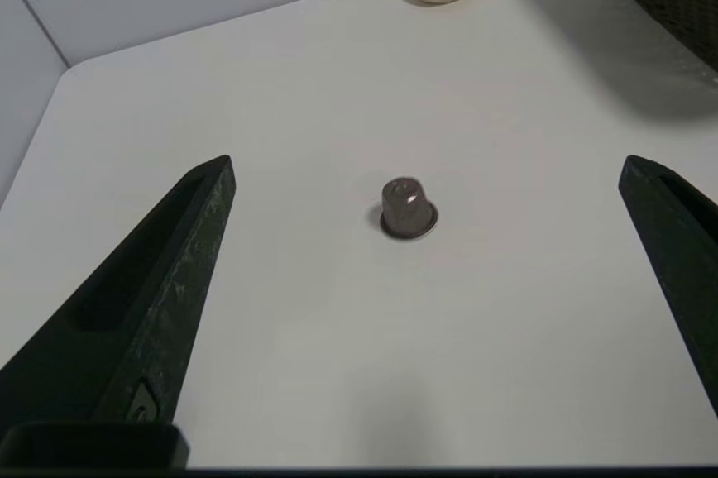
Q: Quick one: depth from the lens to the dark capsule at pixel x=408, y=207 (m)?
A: Close to 0.309m.
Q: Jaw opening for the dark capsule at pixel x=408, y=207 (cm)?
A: I'd estimate 3.3cm.
